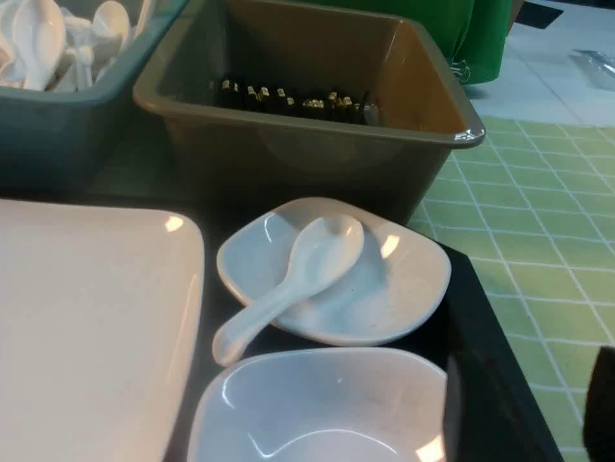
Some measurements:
**Is the green checked cloth located at (582, 256) nearer the camera than the spot at (57, 391) is?**
no

**How far is the spot at (280, 421) from me, looking through this camera? A rough figure will do. Answer in a sentence.**
The distance from the camera to the spot at (280, 421) comes out to 272 millimetres.

**Range to the spot at (180, 434)? A rough figure will do. Answer in a sentence.**
The image puts the spot at (180, 434) at a depth of 262 millimetres.

**Give me the range from the camera to the spot at (155, 305). A rough figure will do. Answer in a sentence.**
Seen from the camera, the spot at (155, 305) lies at a depth of 330 millimetres.

